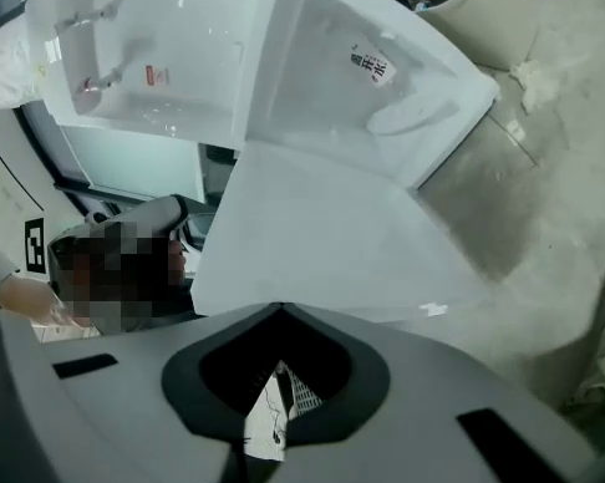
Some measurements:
Along the depth axis, the point at <164, 164> lies beyond the point at <415, 90> by 84.0 cm.
Of the pair the point at <173, 115> and the point at <187, 65>, the one farther out is the point at <173, 115>.
Measured from the camera, the point at <431, 76> is 23.5 cm away.
Measured from the camera, the point at <172, 275> is 16.5 cm away.
Taking depth into account, the point at <172, 275> and the point at <173, 115> are 26.1 cm apart.
